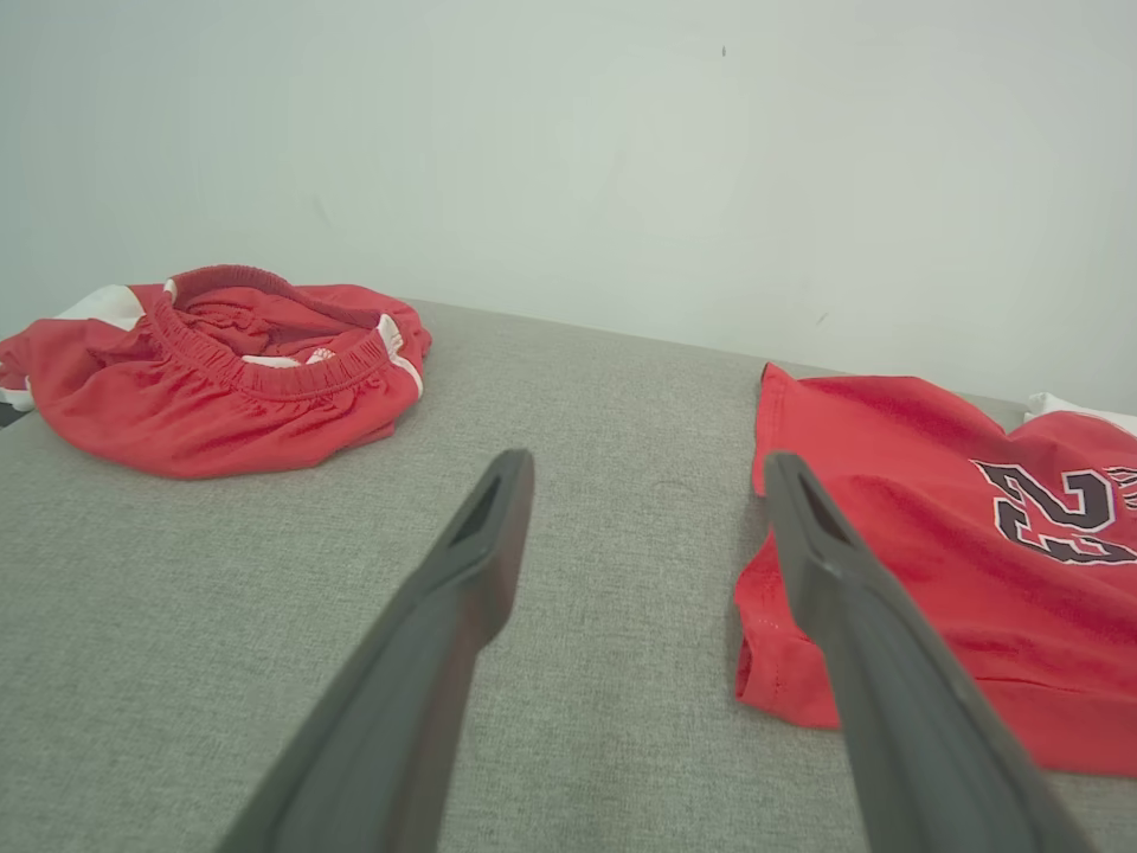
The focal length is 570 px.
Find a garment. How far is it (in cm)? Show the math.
Pixel: (224, 371)
Opposite edges: (5, 391), (427, 351)
Apparent size = √((427 - 5)² + (391 - 351)²) = 424 px
Real size ≈ 23.9 cm
Distance from the camera = focal length × real size / apparent size = 570 × 23.9 / 424 = 32.1 cm
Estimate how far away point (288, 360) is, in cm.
32.7
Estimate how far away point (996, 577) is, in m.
0.27
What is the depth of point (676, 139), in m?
0.59
